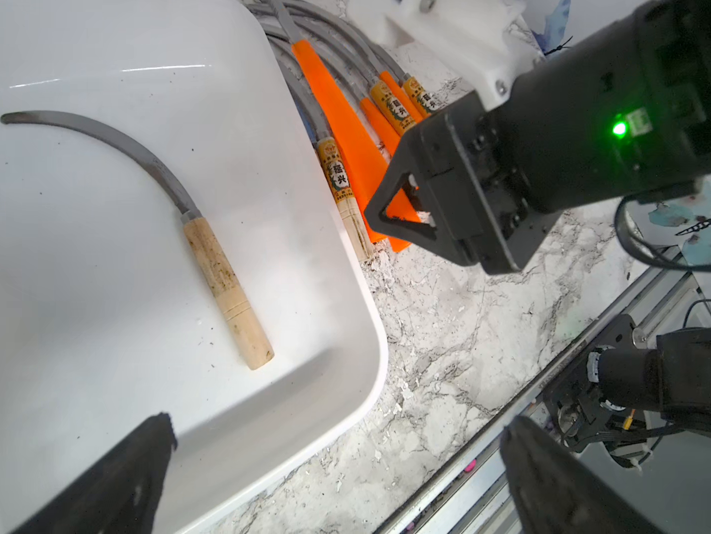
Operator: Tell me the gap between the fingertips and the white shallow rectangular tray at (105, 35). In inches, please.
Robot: 13
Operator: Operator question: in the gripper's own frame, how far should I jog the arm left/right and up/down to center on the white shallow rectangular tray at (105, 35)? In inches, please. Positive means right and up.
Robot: (-7, 4)
